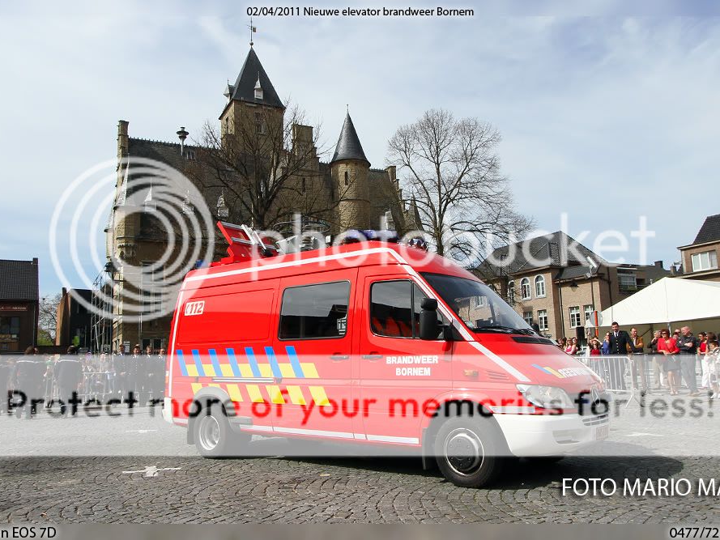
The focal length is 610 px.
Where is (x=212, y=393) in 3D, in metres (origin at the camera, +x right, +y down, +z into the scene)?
(-2.09, 1.75, 8.67)

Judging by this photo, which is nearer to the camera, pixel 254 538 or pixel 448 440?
pixel 254 538

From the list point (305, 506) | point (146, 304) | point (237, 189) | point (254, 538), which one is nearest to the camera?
point (254, 538)

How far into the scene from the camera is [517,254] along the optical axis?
62114 millimetres

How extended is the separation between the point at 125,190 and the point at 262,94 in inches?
656

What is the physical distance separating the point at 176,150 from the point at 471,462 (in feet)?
214

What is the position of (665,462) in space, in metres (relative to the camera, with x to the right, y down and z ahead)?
(3.60, 2.27, 7.20)

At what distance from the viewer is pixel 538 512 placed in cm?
537

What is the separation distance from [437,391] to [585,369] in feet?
6.08

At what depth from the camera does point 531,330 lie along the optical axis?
7.44 m

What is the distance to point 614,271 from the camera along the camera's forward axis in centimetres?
5720

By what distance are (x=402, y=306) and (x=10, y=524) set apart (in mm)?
4315

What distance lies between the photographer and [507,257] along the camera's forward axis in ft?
138

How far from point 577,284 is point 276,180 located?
3627 cm

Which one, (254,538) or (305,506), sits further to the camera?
(305,506)

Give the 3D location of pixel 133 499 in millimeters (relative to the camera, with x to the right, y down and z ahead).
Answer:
(-2299, 2323, 6185)

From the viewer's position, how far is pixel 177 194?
48353mm

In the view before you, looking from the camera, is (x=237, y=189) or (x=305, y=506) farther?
(x=237, y=189)

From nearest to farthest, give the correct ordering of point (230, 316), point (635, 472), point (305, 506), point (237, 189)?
point (305, 506) < point (635, 472) < point (230, 316) < point (237, 189)

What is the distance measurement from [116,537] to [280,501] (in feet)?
5.25

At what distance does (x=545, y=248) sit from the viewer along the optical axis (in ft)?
196

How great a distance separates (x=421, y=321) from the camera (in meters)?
6.49

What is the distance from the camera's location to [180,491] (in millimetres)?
6509
